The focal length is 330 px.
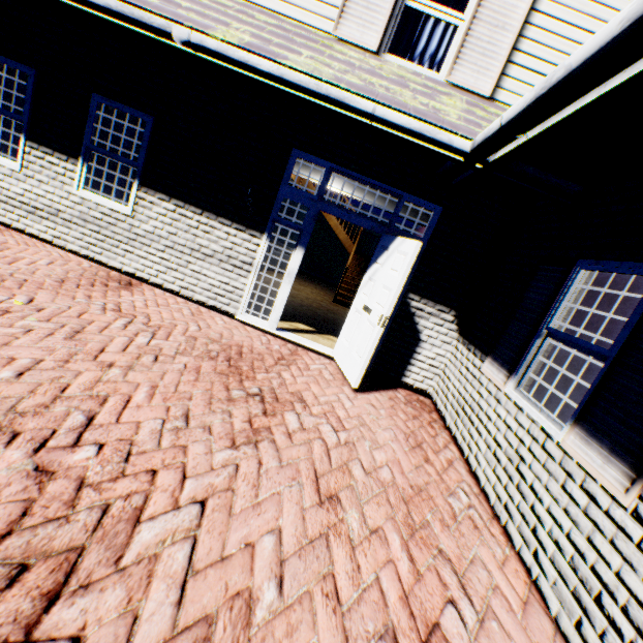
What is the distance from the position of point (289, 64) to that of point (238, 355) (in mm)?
3613

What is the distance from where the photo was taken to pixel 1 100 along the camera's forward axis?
5617 millimetres

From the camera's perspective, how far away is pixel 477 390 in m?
4.39

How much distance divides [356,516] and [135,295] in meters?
4.54

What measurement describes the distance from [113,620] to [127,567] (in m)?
0.23

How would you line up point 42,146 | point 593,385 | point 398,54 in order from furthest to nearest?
point 42,146 > point 398,54 > point 593,385

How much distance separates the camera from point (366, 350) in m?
4.71

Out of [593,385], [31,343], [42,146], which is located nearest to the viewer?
[593,385]

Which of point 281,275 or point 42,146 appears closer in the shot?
point 42,146

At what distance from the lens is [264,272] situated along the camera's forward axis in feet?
36.8

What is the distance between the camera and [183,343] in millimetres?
4216

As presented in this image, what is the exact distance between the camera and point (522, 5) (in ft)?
14.5

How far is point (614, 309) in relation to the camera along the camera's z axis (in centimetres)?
530

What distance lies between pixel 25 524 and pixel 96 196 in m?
5.54

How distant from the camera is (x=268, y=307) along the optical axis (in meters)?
7.17

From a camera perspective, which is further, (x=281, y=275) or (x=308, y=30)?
(x=281, y=275)

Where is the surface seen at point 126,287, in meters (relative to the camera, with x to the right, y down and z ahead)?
(-3.14, -0.54, 5.32)

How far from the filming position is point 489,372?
4224mm

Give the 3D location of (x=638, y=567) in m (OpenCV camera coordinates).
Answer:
(1.86, 1.44, 1.95)

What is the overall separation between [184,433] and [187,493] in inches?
23.9

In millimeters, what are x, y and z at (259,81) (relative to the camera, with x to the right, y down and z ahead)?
(-747, -2907, 3987)

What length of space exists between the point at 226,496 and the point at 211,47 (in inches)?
179

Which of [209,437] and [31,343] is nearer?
[209,437]
